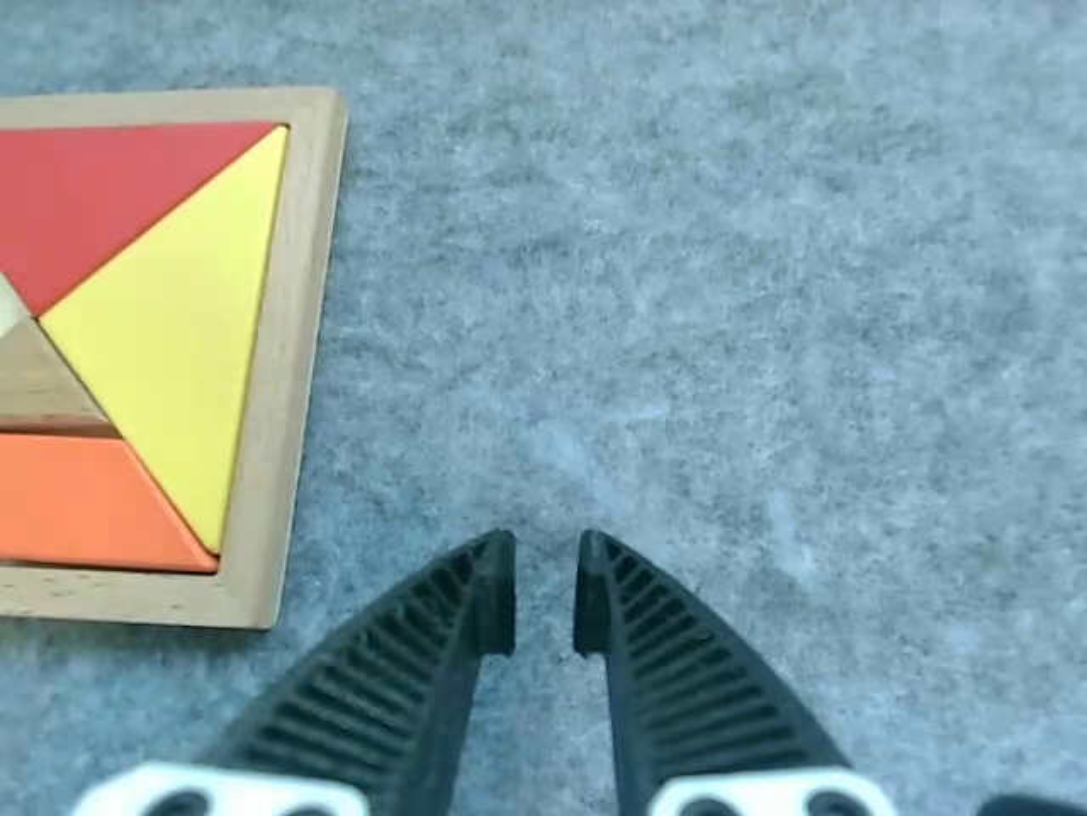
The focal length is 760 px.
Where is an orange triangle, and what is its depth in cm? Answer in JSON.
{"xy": [80, 502], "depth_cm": 15.2}
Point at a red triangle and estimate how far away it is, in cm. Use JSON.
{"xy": [85, 191], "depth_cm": 17.5}
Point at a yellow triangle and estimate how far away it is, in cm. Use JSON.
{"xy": [157, 330], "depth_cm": 16.2}
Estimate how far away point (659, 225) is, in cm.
16.8
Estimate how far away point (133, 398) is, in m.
0.158
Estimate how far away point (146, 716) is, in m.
0.149
